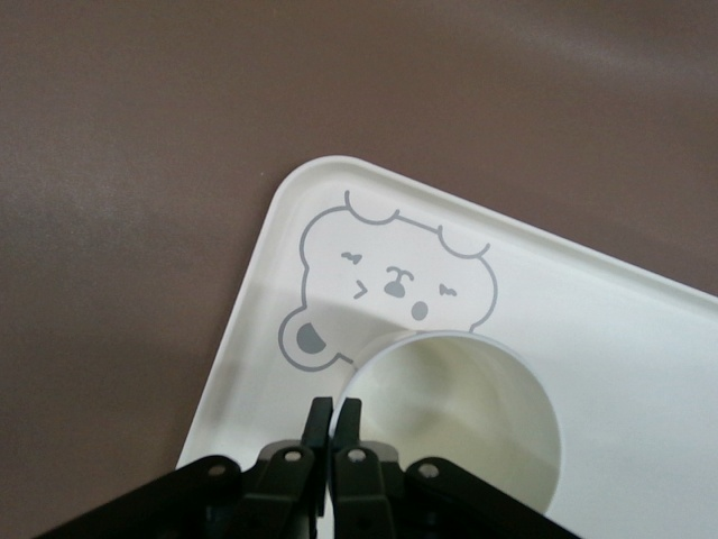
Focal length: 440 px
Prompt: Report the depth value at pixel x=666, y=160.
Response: ~9.4 in

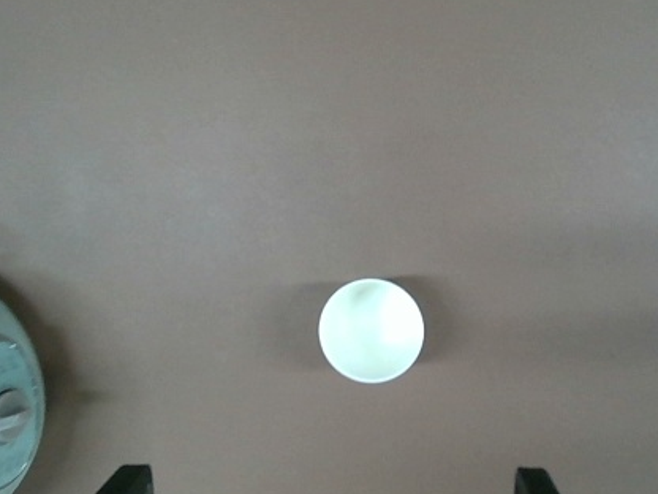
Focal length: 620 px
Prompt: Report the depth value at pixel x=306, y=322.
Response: ~21.2 in

